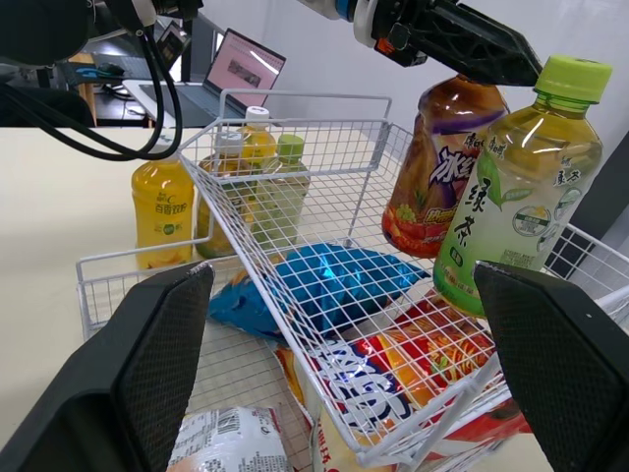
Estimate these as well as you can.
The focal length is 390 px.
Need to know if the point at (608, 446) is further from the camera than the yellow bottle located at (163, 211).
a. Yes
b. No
b
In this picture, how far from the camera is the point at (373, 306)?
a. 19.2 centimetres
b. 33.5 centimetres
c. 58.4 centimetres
b
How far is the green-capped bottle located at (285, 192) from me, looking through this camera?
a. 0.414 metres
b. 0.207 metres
a
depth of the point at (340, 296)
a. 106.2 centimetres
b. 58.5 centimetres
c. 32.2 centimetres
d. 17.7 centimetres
c
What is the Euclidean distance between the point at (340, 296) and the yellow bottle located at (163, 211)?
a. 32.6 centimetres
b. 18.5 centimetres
b
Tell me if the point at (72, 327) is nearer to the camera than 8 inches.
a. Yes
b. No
b
